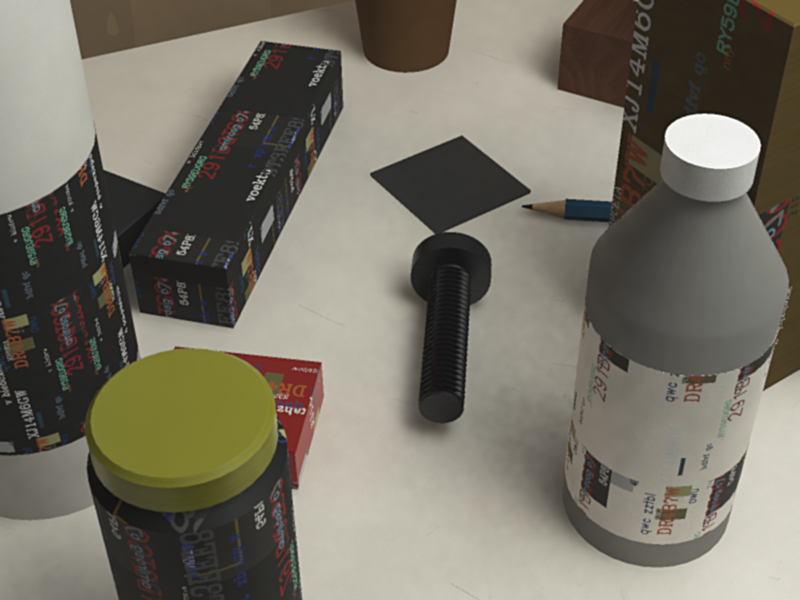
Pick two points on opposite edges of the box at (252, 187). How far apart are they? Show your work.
Actual size ≈ 5.9 cm
Edges: (189, 156), (292, 208)
Apparent size = √((292 - 189)² + (208 - 156)²) = 115 px
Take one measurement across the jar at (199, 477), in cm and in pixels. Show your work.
Actual size ≈ 6.0 cm
Edges: (90, 488), (289, 469)
Apparent size = √((289 - 90)² + (488 - 469)²) = 200 px
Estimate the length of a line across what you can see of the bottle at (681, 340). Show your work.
Actual size ≈ 6.6 cm
Edges: (583, 316), (769, 363)
Apparent size = √((769 - 583)² + (363 - 316)²) = 192 px
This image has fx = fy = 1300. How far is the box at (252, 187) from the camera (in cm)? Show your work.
Distance = focal length × actual size / apparent size = 1300 × 5.9 / 115 = 66.7 cm
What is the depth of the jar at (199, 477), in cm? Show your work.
Distance = focal length × actual size / apparent size = 1300 × 6.0 / 200 = 39.0 cm
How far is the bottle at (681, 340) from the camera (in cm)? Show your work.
Distance = focal length × actual size / apparent size = 1300 × 6.6 / 192 = 44.7 cm
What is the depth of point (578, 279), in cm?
64.1
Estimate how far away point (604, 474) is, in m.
0.491
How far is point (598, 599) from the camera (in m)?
0.502
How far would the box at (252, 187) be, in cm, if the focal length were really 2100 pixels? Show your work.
Distance = focal length × actual size / apparent size = 2100 × 5.9 / 115 = 107.7 cm
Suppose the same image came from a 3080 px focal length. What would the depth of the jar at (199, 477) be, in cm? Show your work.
Distance = focal length × actual size / apparent size = 3080 × 6.0 / 200 = 92.4 cm
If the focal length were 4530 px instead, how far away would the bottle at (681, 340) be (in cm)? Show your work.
Distance = focal length × actual size / apparent size = 4530 × 6.6 / 192 = 155.7 cm
